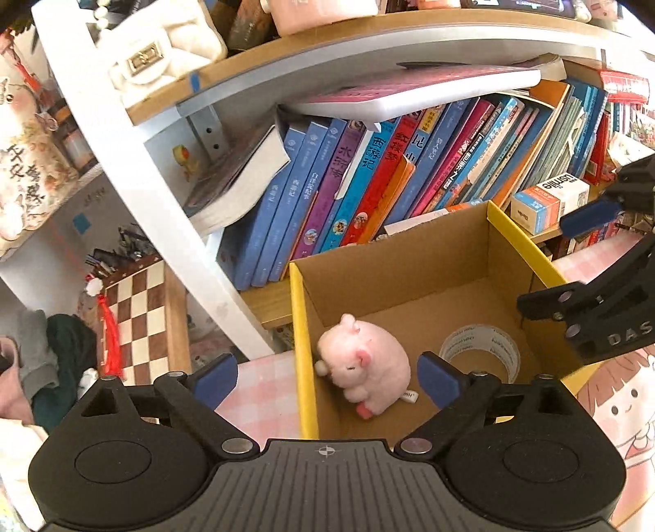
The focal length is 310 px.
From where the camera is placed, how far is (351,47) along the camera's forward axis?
0.873ft

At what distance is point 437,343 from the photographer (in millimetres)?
341

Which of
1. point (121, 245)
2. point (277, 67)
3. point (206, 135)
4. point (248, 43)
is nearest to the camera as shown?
point (248, 43)

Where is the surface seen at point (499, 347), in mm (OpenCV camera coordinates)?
(181, 68, 283)

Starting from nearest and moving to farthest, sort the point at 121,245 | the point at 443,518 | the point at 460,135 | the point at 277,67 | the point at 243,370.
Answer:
the point at 443,518, the point at 277,67, the point at 460,135, the point at 243,370, the point at 121,245

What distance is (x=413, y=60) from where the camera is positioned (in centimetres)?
39.2

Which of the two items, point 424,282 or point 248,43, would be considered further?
point 424,282

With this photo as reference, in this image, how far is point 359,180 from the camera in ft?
1.141

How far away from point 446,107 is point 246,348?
39.1 centimetres

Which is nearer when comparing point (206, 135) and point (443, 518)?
point (443, 518)

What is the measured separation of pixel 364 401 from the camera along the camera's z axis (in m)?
0.276

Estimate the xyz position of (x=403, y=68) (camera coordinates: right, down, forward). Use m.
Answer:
(0.120, -0.342, 0.389)

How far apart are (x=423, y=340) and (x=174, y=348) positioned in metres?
0.293

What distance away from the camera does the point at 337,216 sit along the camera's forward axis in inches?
14.79

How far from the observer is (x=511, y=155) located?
345 millimetres

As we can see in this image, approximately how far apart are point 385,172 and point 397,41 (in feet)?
0.553

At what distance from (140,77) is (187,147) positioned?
23.3 cm

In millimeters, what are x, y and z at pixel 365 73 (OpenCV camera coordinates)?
(60, -337, 404)

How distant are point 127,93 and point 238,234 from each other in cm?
24.7

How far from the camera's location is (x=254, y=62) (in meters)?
0.192

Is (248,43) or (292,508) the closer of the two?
(292,508)

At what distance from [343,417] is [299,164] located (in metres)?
0.281

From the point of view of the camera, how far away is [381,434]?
0.915ft
